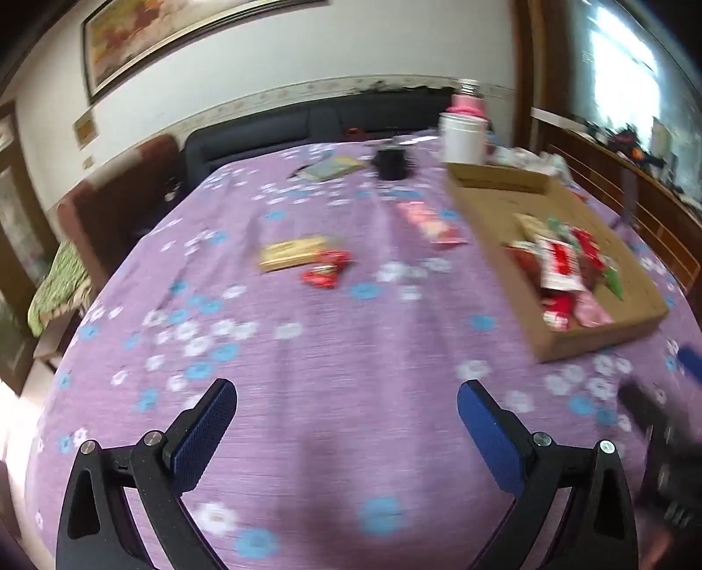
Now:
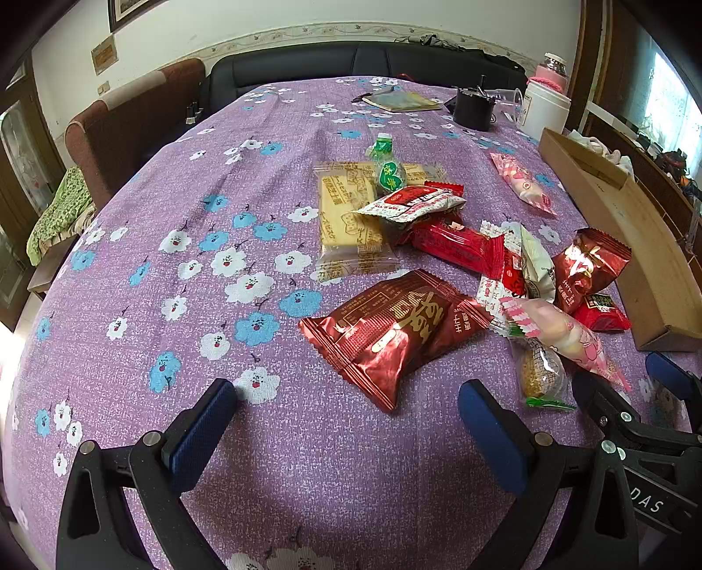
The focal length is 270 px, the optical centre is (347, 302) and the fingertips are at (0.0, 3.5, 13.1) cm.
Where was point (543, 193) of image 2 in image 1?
[445, 227]
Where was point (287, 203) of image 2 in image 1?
[225, 284]
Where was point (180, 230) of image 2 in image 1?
[156, 310]
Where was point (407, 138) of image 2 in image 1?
[320, 210]
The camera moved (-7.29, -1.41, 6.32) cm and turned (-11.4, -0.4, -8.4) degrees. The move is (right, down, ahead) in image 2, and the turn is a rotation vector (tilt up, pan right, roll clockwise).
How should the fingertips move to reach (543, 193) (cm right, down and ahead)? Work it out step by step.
Match in image 1: (445, 227)
Lens distortion: too large to triangulate
Depth ~ 18.5 cm
Right of the camera ~ 18.2 cm
Down from the camera ~ -10.1 cm
Offset = (right, down, depth) - fingertips = (18.2, -10.1, 18.5) - (0.0, 3.5, 13.1) = (18.2, -13.6, 5.4) cm
Between the fingers? no
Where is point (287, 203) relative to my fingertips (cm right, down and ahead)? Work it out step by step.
Match in image 1: (225, 284)
Lens distortion: too large to triangulate
Depth ~ 18.7 cm
Right of the camera ~ -4.4 cm
Down from the camera ~ -7.3 cm
Offset = (right, down, depth) - fingertips = (-4.4, -7.3, 18.7) - (0.0, 3.5, 13.1) = (-4.4, -10.8, 5.6) cm
Between the fingers? no
